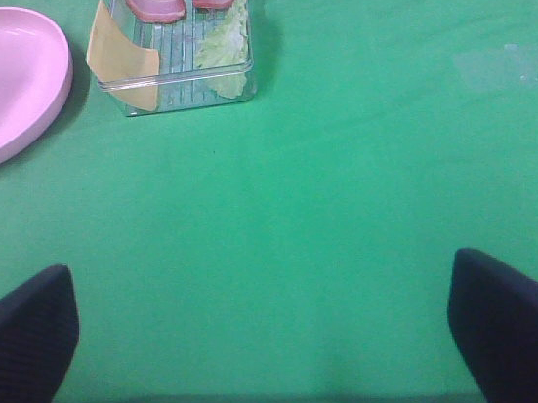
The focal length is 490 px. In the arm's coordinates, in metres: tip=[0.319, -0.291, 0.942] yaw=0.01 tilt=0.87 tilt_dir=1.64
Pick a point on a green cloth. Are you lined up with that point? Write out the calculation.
Green cloth: pixel (257, 246)
Where the gripper would land if lowered vertically: (267, 379)
Error right in the picture ≈ -0.006 m
Error up in the picture ≈ 0.089 m
Picture right, in the arm's axes = (cos(yaw), sin(yaw)) = (cos(0.01), sin(0.01)) = (1.000, 0.010)
Picture up, in the arm's axes = (-sin(yaw), cos(yaw)) = (-0.010, 1.000)
Move = error right * picture right + error up * picture up = -0.006 * (1.000, 0.010) + 0.089 * (-0.010, 1.000) = (-0.007, 0.089) m
Target = tip + move = (0.319, -0.291) + (-0.007, 0.089) = (0.312, -0.202) m
Length of the move = sqrt((-0.007)^2 + 0.089^2) = 0.089 m
Lined up (within 0.02 m)? 0.089 >= 0.02, so no
